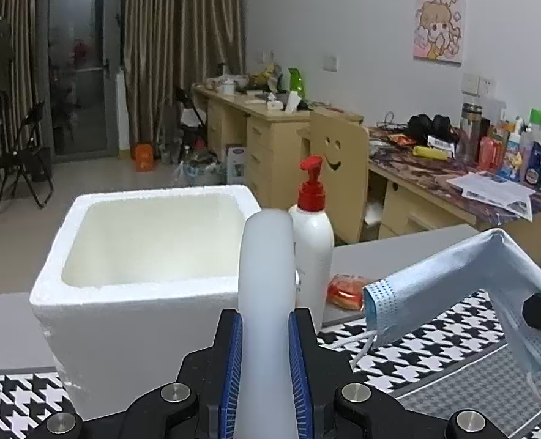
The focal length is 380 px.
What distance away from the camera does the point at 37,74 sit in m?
2.976

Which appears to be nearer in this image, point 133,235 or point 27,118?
point 133,235

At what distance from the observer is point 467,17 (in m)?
1.237

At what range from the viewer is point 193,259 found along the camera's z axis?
383 mm

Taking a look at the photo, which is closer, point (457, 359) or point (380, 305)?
point (380, 305)

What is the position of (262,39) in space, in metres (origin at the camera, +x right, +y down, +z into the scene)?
(-0.070, -1.641, 3.162)

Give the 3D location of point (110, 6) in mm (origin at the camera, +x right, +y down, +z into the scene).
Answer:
(-1566, -2109, 3046)

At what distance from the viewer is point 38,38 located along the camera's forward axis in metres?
2.840

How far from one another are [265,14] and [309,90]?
1.075m

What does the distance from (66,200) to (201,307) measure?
2843 mm

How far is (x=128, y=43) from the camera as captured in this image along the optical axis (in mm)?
3129

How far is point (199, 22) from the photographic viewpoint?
10.913 ft

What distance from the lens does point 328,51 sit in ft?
7.327

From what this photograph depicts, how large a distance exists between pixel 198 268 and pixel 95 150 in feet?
12.285

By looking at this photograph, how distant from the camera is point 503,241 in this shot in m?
0.185

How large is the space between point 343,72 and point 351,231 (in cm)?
127.4

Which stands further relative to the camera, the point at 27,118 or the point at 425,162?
the point at 27,118

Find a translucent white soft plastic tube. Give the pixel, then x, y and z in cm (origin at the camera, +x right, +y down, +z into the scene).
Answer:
[267, 287], at (-0.1, 2.4, 13.5)
